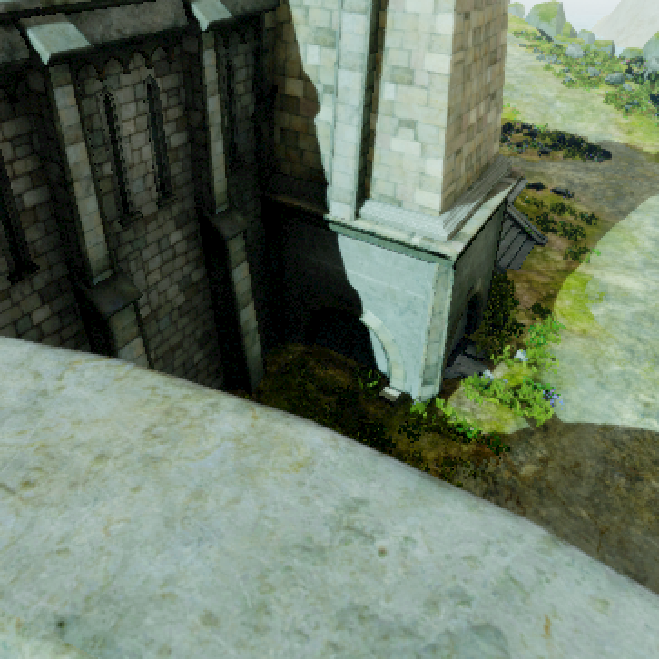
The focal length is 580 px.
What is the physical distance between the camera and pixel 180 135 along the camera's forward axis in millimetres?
11456

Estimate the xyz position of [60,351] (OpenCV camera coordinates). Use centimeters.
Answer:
(-93, 6, 208)

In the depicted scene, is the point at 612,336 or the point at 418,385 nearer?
the point at 418,385

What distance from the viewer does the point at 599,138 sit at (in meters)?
32.2

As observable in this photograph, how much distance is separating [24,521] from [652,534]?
47.9 feet

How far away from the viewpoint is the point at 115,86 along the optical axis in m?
9.70

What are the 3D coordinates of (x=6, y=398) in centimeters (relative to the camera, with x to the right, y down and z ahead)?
(-100, 20, 191)

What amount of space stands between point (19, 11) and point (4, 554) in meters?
8.57

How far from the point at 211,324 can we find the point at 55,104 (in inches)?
274

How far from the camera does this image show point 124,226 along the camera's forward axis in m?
11.0

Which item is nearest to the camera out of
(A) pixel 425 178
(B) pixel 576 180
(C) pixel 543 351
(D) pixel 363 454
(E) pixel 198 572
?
(E) pixel 198 572

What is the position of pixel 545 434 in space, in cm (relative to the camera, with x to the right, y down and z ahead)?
(543, 250, 1509)

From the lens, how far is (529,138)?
31948 millimetres

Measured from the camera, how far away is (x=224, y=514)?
1607 millimetres

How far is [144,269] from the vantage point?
12.0 meters

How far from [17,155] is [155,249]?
367 cm

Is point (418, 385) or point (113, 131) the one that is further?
point (418, 385)

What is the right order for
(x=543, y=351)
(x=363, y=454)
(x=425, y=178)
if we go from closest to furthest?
(x=363, y=454), (x=425, y=178), (x=543, y=351)

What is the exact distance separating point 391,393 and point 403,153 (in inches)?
252

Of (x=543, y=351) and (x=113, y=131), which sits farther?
(x=543, y=351)

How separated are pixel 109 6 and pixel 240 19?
3.58m

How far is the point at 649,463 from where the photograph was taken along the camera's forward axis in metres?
14.7

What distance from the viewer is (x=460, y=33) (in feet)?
35.3
